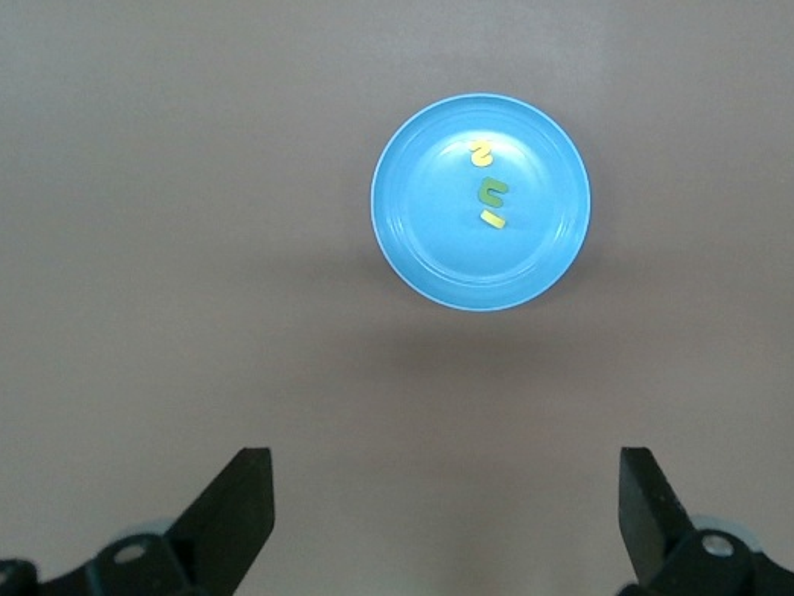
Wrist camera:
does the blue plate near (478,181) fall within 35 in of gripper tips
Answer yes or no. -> yes
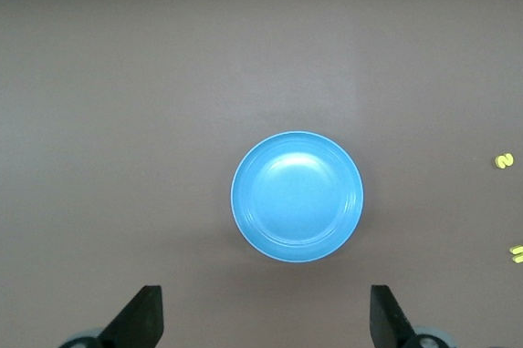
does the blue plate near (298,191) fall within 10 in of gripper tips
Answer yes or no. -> no
